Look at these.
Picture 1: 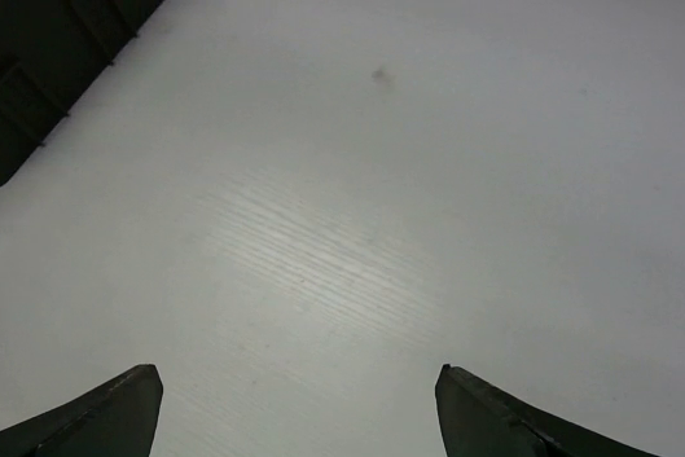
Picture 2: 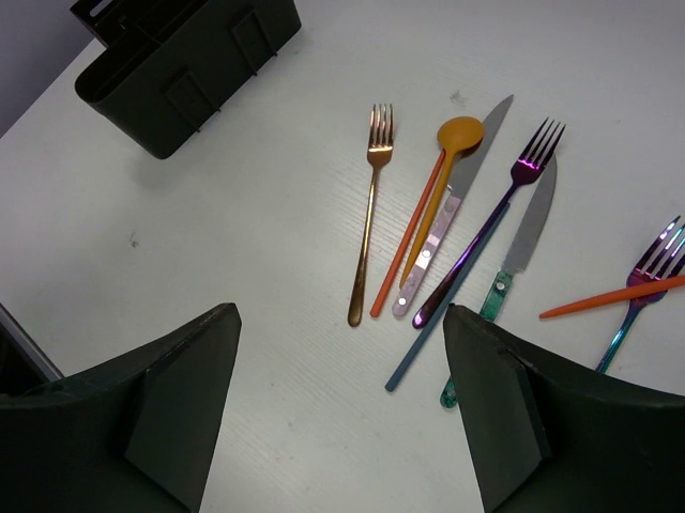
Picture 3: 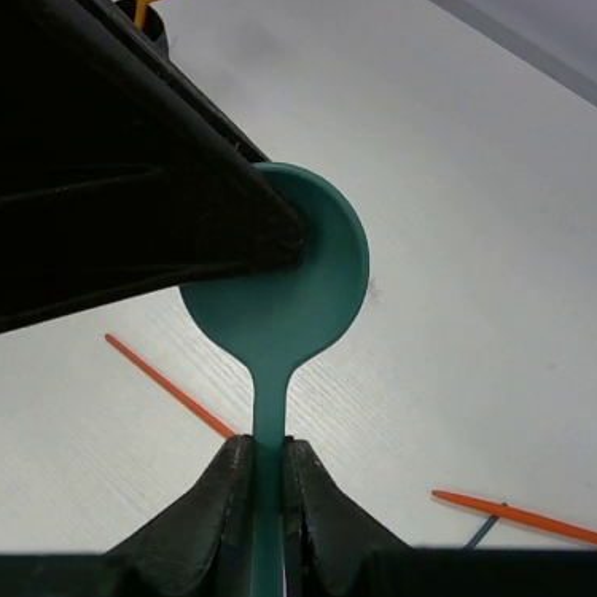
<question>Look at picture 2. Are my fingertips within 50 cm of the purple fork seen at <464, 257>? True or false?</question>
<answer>True</answer>
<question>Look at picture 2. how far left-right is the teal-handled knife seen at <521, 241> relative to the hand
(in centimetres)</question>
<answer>Right: 14.9 cm</answer>
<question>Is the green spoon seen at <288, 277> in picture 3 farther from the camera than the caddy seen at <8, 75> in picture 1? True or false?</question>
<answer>False</answer>
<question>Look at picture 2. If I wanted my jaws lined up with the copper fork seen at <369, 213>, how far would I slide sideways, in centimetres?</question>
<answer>Right: 2.6 cm</answer>
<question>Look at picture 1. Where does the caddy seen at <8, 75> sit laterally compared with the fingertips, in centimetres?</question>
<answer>Left: 20.6 cm</answer>
